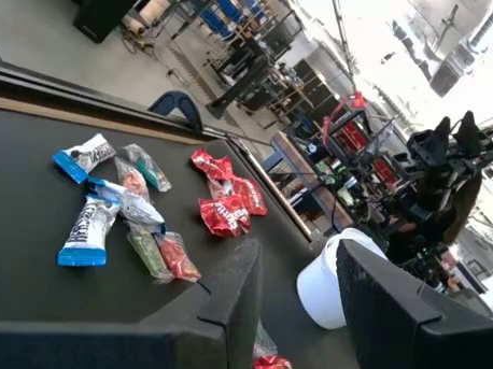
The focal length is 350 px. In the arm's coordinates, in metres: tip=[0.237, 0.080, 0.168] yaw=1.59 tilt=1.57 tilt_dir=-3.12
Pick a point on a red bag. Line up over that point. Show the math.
Red bag: at (224, 214)
Where the gripper would land: below the image
Error right in the image ≈ 0.052 m
Error up in the image ≈ 0.370 m
Image right, in the arm's axes = (cos(yaw), sin(yaw)) = (cos(1.59), sin(1.59)) = (-0.019, 1.000)
Image up, in the arm's axes = (-sin(yaw), cos(yaw)) = (-1.000, -0.019)
Move = error right × image right + error up × image up = 0.052 × (-0.019, 1.000) + 0.370 × (-1.000, -0.019) = (-0.371, 0.045) m
Goal = tip + move = (0.237, 0.080) + (-0.371, 0.045) = (-0.134, 0.125) m
Distance to move = √((-0.371)² + 0.045²) = 0.374 m
Lined up before moving (within 0.02 m)? 0.374 ≥ 0.02, so no
